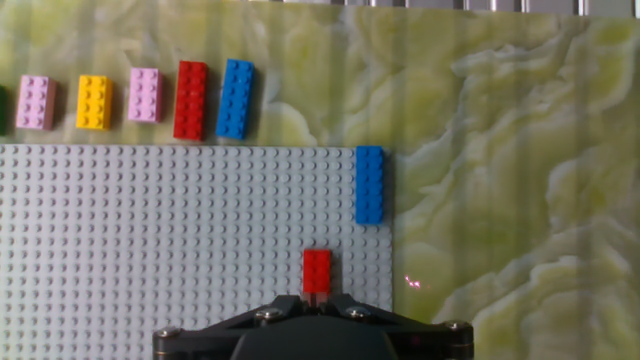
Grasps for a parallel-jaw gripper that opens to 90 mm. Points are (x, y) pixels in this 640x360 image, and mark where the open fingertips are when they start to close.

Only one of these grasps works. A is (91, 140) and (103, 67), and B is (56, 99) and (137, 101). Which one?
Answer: A

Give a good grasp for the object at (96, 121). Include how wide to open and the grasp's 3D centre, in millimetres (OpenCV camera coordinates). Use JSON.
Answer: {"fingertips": [[77, 145], [116, 62]], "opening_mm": 57, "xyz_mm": [-139, -44, 280]}

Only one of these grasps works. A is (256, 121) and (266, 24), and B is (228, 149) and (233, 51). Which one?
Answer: B

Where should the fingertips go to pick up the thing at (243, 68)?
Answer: [[231, 160], [245, 43]]

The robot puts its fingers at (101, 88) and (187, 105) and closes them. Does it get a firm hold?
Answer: No

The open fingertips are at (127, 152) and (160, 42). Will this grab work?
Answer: Yes

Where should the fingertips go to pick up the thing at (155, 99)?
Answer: [[135, 160], [157, 37]]

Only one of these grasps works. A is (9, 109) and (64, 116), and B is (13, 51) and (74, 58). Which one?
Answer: A

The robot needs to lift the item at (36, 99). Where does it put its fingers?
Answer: [[7, 101], [69, 105]]

